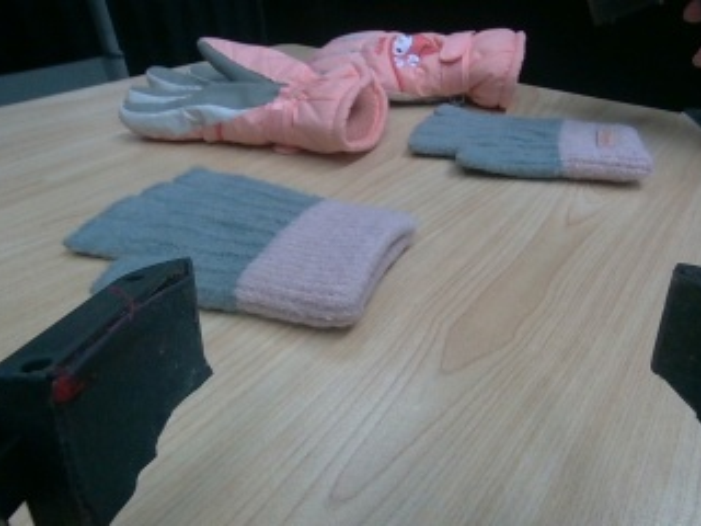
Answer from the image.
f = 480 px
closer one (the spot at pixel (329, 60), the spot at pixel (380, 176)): spot at pixel (380, 176)
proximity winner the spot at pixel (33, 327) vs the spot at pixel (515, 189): spot at pixel (33, 327)
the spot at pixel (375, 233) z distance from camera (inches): 8
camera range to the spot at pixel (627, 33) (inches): 17
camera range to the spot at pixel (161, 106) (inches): 14
